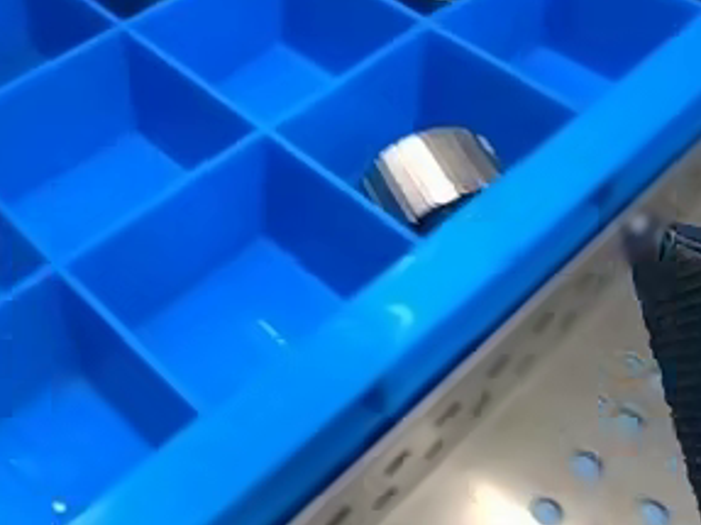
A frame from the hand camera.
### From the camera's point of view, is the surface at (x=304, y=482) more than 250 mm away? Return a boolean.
False

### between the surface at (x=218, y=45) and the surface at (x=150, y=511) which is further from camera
It would be the surface at (x=218, y=45).

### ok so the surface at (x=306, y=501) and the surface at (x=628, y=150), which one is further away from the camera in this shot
the surface at (x=628, y=150)

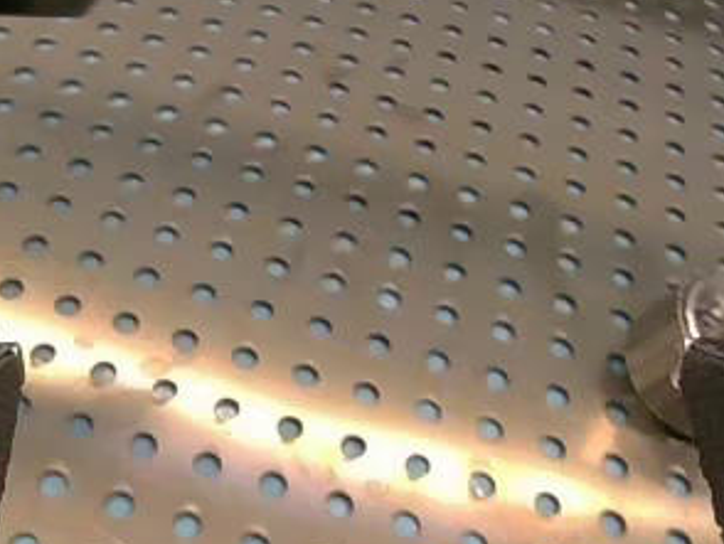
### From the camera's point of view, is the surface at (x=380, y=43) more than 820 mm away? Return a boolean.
False

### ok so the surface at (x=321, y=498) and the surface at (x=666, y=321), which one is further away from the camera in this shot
the surface at (x=666, y=321)

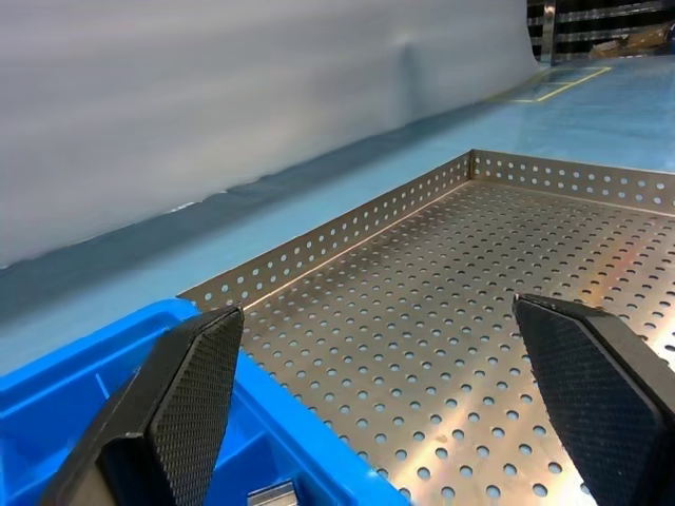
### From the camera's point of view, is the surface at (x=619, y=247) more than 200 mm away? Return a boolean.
True

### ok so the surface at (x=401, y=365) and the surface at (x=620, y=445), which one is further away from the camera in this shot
the surface at (x=401, y=365)

